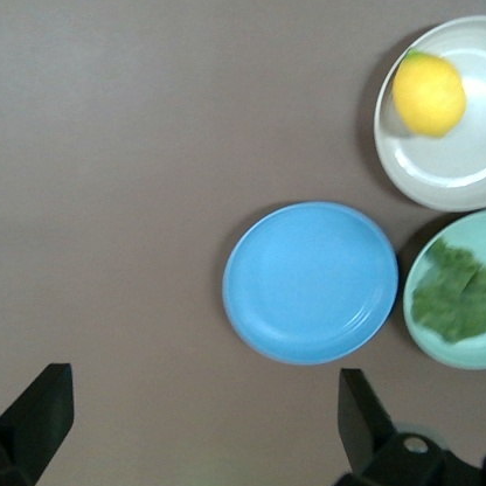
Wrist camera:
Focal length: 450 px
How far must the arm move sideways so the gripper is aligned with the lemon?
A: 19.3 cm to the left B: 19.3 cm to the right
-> B: 19.3 cm to the right
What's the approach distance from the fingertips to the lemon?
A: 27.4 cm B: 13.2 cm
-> A: 27.4 cm
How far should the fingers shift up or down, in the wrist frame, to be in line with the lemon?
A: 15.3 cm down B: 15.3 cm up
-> B: 15.3 cm up
